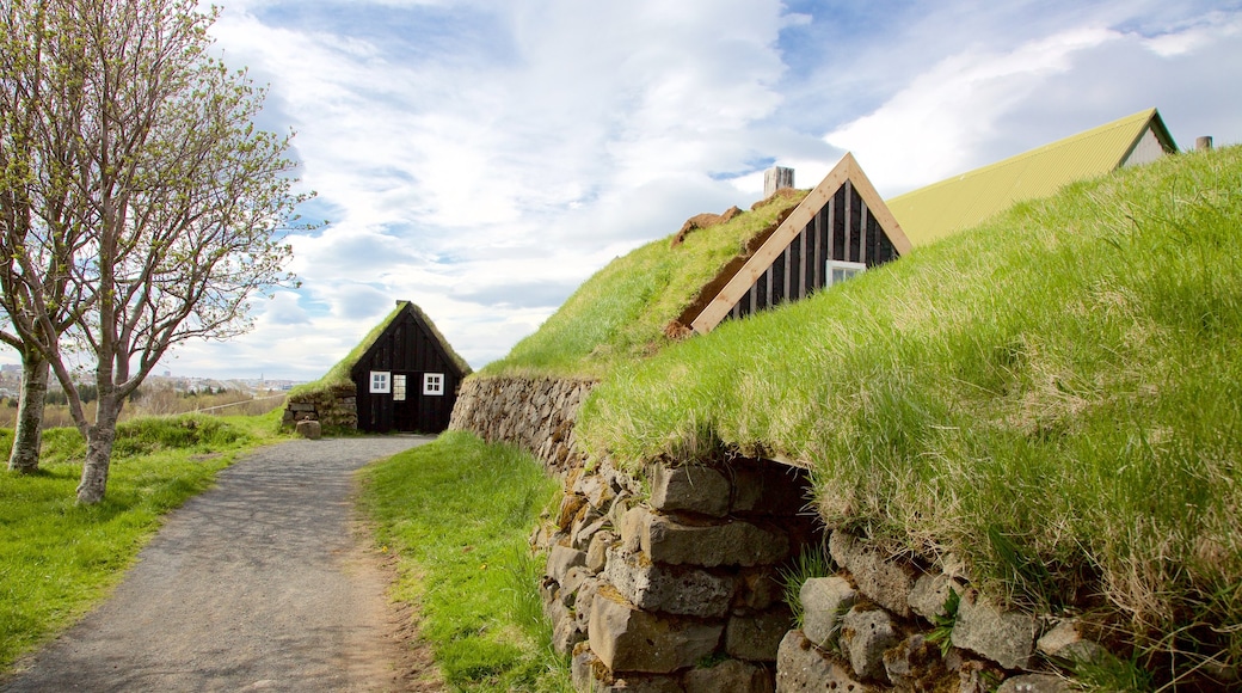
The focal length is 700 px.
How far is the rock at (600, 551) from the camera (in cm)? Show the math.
Edges: (608, 531), (592, 573)
Physical size ≈ 39.1 cm
Apparent size = sqrt((608 - 592)^2 + (573 - 531)^2) = 45 px
Depth = focal length * physical size / apparent size = 700 * 39.1 / 45 = 608.2 cm
